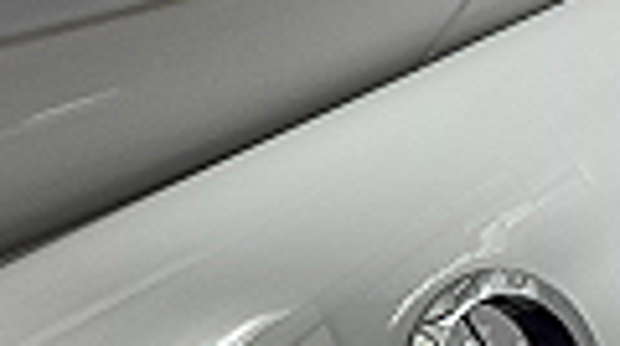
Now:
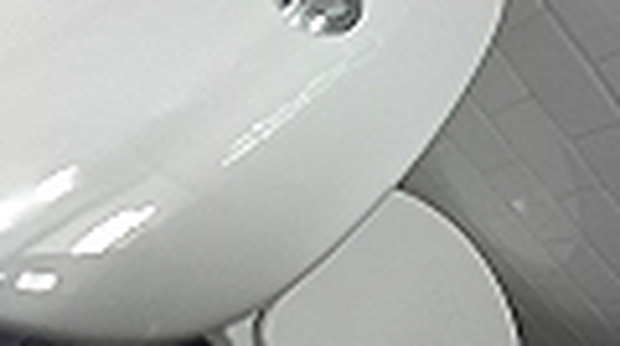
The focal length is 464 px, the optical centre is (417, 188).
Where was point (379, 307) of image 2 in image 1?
out of view
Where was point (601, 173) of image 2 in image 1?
out of view
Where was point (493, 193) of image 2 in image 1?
out of view
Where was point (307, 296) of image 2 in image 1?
out of view
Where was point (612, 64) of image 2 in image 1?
out of view
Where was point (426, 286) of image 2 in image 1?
out of view
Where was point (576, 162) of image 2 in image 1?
out of view
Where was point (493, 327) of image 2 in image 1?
out of view
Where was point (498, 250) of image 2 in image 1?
out of view
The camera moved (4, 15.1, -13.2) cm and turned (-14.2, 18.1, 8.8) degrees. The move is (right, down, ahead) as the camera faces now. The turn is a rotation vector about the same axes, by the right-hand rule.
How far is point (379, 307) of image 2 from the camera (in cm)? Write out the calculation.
Same point in image 1: out of view, so can't triangulate
Estimated depth ≈ 64.7 cm
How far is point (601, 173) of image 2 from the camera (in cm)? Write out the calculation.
Same point in image 1: out of view, so can't triangulate
Estimated depth ≈ 59.9 cm
